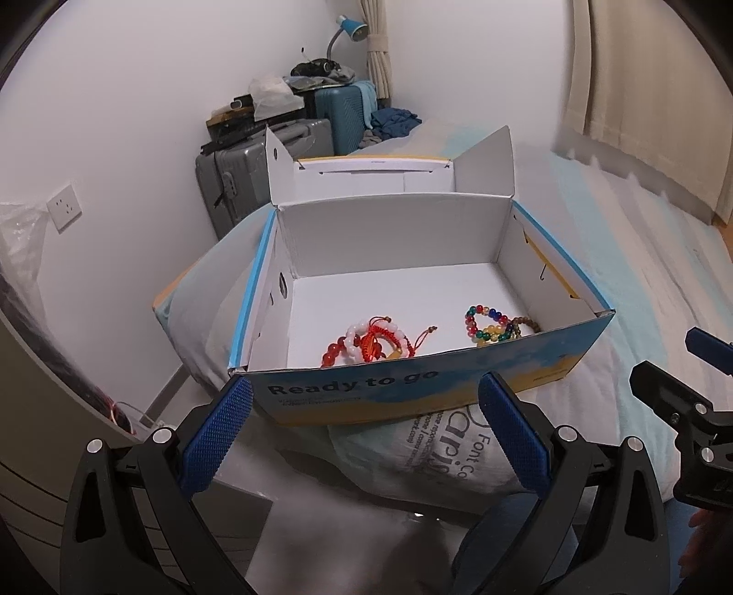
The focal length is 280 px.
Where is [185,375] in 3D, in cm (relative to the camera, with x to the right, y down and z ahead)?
(-68.1, 28.3, 88.8)

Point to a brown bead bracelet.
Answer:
(526,324)

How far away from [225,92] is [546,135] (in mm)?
1366

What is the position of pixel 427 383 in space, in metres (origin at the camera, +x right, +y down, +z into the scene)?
(0.049, 0.064, 0.211)

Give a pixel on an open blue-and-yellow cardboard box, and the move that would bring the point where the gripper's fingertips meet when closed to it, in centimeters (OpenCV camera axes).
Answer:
[412,389], offset (3.8, 3.6, 8.6)

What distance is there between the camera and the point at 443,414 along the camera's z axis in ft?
0.891

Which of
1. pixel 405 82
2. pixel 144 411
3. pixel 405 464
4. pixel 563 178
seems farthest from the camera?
pixel 405 82

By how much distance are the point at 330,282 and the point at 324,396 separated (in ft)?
0.724

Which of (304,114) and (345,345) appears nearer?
(345,345)

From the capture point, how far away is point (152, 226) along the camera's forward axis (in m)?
0.646

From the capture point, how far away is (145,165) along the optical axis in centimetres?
55.0

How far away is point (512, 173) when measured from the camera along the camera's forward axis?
345 mm

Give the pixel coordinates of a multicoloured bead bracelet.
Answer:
(485, 325)

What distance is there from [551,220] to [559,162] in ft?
2.125

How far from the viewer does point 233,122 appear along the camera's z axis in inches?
25.88

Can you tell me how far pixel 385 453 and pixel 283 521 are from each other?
589mm

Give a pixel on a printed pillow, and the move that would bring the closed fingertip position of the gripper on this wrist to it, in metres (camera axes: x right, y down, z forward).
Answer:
(435, 439), offset (0.075, 0.112, 0.136)

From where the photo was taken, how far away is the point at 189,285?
1.429 ft

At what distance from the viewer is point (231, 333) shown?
0.359 meters

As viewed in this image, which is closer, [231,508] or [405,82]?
[231,508]

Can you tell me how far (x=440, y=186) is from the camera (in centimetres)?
56.1
